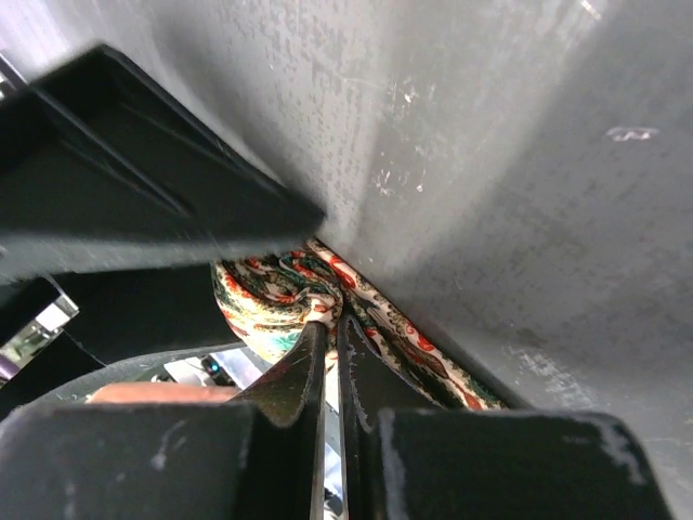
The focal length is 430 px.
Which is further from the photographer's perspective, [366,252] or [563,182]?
[366,252]

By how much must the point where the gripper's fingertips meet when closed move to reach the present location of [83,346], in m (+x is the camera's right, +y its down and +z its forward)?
(-0.094, 0.010, 0.007)

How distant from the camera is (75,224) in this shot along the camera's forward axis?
10.1 cm

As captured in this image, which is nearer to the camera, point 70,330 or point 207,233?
point 207,233

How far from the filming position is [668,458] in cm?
8.0

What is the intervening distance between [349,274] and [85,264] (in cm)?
7.2

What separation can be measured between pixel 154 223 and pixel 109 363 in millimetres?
78

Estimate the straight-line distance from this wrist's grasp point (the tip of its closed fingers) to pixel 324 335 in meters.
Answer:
0.028

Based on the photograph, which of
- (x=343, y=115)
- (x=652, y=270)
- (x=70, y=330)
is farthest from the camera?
(x=70, y=330)

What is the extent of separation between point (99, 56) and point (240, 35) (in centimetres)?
4.9

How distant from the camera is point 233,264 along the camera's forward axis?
152 mm

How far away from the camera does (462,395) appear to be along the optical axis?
118 millimetres

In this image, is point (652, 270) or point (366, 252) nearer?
point (652, 270)

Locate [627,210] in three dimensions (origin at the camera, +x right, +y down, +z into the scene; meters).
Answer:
(0.038, -0.007, 0.056)

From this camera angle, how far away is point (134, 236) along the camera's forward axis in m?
0.103

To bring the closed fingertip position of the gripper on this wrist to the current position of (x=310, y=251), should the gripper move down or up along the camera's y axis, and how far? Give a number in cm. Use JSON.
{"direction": "up", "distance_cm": 2.4}

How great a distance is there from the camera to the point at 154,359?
159 mm

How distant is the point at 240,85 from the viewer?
112mm

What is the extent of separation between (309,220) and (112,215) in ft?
0.163

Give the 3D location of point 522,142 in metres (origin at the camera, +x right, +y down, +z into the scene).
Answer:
(0.026, -0.018, 0.062)

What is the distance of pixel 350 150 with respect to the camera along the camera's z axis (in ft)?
0.309

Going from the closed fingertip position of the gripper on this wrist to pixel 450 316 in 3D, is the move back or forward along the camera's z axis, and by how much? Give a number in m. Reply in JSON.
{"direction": "back", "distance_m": 0.042}

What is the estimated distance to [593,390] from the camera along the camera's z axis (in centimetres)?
8.4

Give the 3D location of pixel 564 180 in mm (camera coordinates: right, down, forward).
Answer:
(31, -12, 60)

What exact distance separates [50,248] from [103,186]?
0.020m

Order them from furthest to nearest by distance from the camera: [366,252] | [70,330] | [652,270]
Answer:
[70,330] → [366,252] → [652,270]
